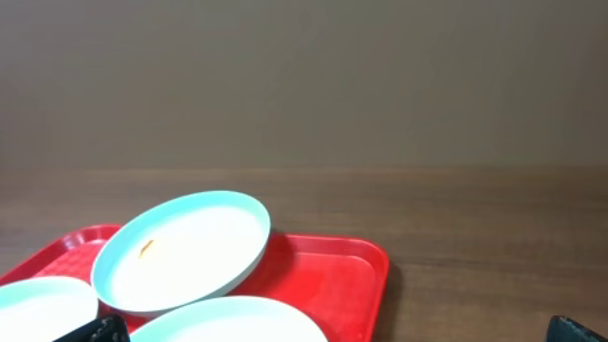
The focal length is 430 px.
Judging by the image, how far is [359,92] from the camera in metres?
0.580

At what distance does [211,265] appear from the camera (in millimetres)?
440

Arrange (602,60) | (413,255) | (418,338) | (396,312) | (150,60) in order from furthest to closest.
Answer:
(150,60) → (602,60) → (413,255) → (396,312) → (418,338)

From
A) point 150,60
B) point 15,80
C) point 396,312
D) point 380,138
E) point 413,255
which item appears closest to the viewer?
point 396,312

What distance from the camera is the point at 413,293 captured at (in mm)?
364

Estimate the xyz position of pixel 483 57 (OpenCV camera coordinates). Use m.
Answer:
(0.219, -0.138, 0.508)

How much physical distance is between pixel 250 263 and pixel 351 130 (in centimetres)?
28.1

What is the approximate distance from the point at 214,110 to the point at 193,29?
4.69 inches

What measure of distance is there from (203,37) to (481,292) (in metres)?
0.492

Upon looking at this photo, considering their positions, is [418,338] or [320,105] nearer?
[418,338]

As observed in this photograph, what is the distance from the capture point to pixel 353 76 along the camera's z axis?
573mm

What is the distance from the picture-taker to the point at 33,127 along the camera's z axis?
81.2 cm

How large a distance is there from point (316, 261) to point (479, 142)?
28.4cm

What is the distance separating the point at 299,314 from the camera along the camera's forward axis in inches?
12.98

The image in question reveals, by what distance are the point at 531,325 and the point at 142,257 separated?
381 millimetres

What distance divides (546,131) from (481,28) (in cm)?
15.4

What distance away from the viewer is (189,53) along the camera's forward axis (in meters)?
0.641

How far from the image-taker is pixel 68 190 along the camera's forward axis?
72.8 cm

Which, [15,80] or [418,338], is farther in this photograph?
[15,80]

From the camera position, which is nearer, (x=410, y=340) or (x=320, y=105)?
(x=410, y=340)

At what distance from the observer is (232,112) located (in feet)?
2.163

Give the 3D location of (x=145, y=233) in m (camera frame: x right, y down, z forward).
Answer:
(-0.178, 0.072, 0.501)

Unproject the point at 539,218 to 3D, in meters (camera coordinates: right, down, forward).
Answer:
(0.248, 0.050, 0.433)
